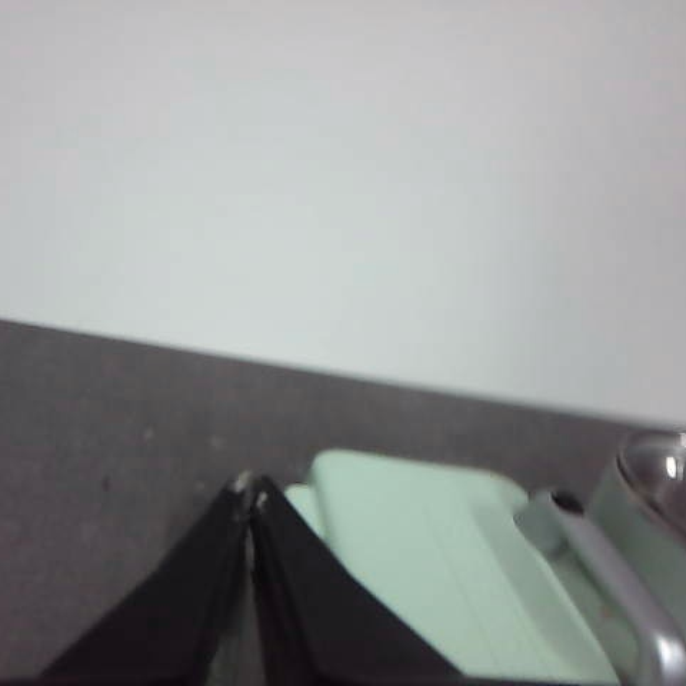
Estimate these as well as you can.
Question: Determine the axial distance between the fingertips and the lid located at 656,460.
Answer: 0.300 m

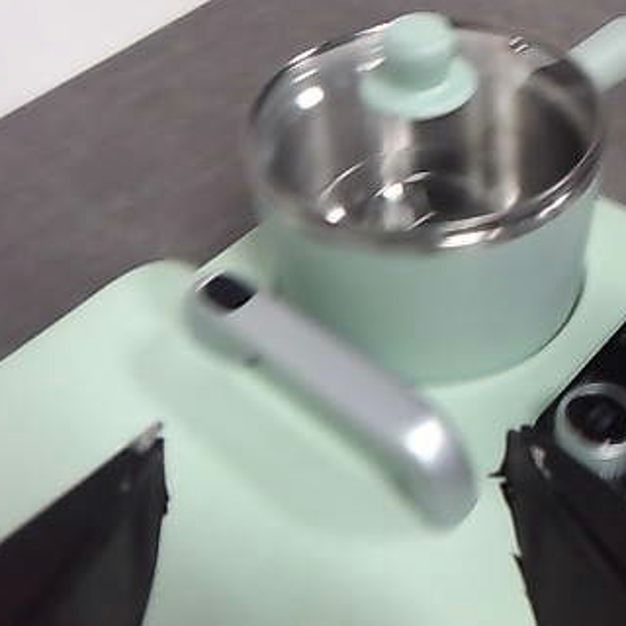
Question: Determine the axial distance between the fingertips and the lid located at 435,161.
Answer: 0.331 m

